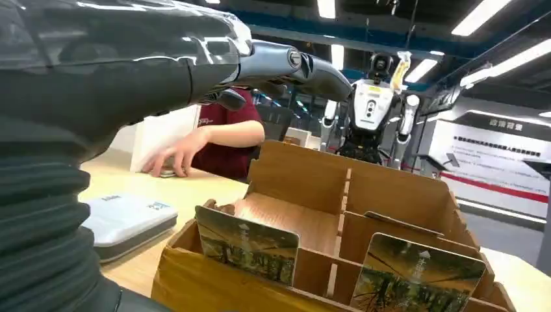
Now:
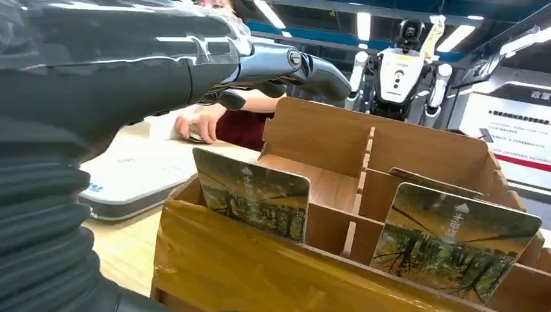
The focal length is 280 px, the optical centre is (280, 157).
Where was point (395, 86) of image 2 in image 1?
[368, 115]
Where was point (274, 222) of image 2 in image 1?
[266, 268]
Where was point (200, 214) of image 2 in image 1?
[197, 261]
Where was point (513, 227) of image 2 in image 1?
[465, 270]
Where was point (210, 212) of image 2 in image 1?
[206, 259]
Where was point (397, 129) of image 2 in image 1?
[371, 170]
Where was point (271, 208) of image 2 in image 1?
[263, 256]
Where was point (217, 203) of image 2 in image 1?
[213, 251]
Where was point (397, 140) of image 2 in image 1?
[371, 181]
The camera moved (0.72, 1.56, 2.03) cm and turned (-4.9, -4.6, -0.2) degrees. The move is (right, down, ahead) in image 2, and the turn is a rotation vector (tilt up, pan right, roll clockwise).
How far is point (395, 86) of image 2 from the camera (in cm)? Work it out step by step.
In image 1: (368, 115)
Lens distortion: small
With the camera's turn undone = (368, 115) rotated by (4.9, 4.6, 0.2) degrees = (395, 89)
Disparity in y = 89 − 86 = 3 px, too small to triangulate
Estimated depth ≈ 187.9 cm
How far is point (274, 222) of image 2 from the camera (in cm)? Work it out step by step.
In image 1: (266, 268)
Lens distortion: small
With the camera's turn undone = (266, 268) rotated by (4.9, 4.6, 0.2) degrees = (288, 241)
Disparity in y = 241 − 222 = 19 px
Pixels from centre = 241 − 157 = 84 px
Depth = (focal length × move down − pixels from centre × move ahead) ÷ disparity = (280 × 1.56 − 84 × 2.03) ÷ 19 = (436.8 − 170.52) ÷ 19 = 266.28 ÷ 19 = 14.0 cm
